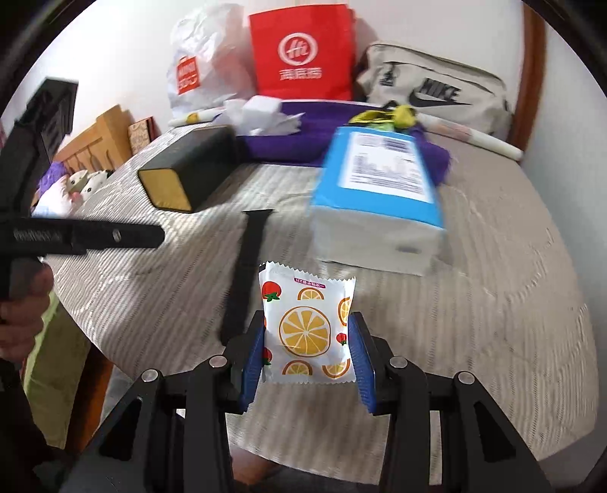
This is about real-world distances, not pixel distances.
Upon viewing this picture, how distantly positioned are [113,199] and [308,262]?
0.383 m

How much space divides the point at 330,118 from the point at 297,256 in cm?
34.1

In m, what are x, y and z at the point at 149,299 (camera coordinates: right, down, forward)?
(-0.143, 0.037, 0.172)

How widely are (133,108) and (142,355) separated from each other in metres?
1.068

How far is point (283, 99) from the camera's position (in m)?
0.474

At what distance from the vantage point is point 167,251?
208 millimetres

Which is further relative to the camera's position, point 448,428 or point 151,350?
point 151,350

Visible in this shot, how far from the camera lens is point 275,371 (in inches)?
4.13

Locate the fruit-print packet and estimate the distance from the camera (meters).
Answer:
(309, 326), 0.115 meters

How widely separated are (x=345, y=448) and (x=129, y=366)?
17.3 cm

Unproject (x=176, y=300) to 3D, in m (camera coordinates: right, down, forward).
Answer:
(-0.111, 0.036, 0.172)

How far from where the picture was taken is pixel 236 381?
6.8cm

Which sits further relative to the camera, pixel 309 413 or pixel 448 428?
pixel 309 413

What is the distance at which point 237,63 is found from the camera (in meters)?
0.412

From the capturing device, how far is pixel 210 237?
8.49 inches

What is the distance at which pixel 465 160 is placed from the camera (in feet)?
1.024

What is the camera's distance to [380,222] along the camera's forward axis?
0.462 ft
